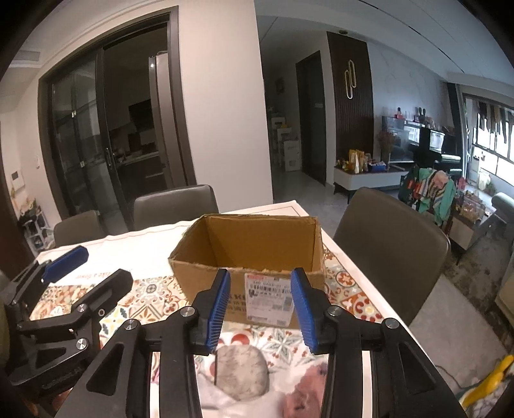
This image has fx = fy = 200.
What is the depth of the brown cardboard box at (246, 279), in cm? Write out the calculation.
True size ≈ 20.2 cm
Endpoints: (244, 323), (249, 215)
Apparent size = √((249 - 244)² + (323 - 215)²) = 108 px
Distance = focal length · true size / apparent size = 200 · 20.2 / 108 = 37.4 cm
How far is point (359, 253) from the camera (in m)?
0.50
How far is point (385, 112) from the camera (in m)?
2.18
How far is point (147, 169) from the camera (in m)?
3.02
